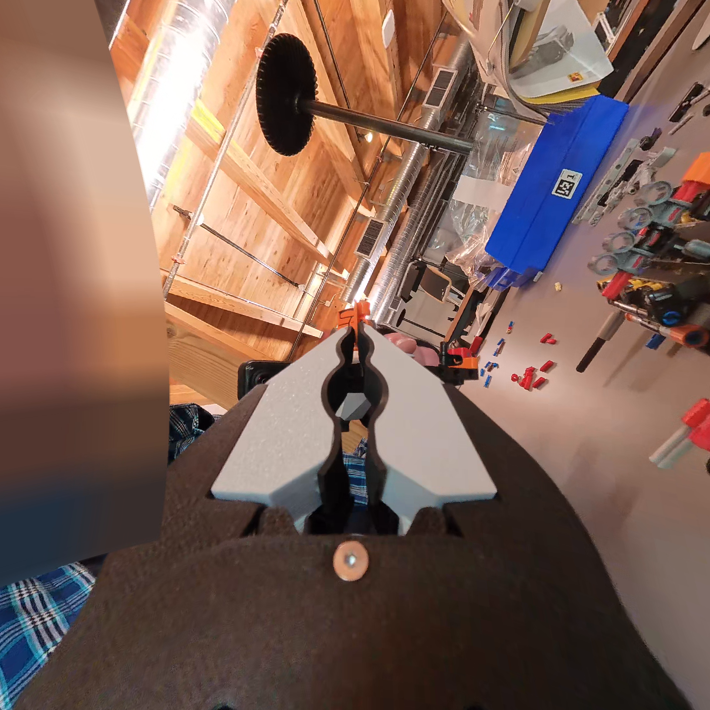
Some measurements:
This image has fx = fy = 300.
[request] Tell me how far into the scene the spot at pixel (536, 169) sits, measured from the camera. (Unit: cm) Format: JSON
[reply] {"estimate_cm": 48.3}
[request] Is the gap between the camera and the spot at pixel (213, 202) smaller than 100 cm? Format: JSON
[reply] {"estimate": false}
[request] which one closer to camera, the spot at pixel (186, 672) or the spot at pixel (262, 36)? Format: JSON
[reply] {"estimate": "spot at pixel (186, 672)"}
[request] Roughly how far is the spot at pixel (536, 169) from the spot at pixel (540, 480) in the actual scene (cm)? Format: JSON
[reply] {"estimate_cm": 58.8}
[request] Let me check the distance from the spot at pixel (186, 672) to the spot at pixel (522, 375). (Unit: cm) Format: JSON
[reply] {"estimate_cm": 37.2}
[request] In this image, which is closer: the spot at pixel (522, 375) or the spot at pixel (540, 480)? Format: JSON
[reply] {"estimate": "spot at pixel (540, 480)"}
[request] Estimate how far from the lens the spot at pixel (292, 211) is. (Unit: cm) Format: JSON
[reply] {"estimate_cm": 342.6}
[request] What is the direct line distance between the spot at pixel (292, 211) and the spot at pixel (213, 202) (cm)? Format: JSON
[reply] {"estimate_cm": 84.2}
